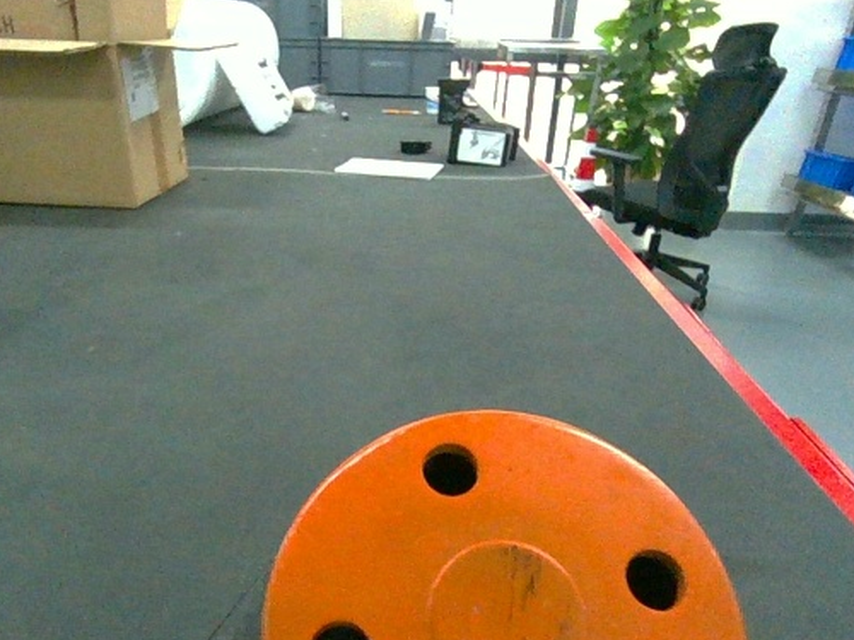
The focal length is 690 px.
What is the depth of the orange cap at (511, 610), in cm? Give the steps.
True size ≈ 4.5 cm
Opposite edges: (265, 610), (738, 610)
Size in the image = 738 - 265 = 473 px
Depth = focal length · true size / size in the image = 690 · 4.5 / 473 = 6.6 cm
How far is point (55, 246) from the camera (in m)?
0.967
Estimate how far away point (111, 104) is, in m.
1.066
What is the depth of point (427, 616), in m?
0.066
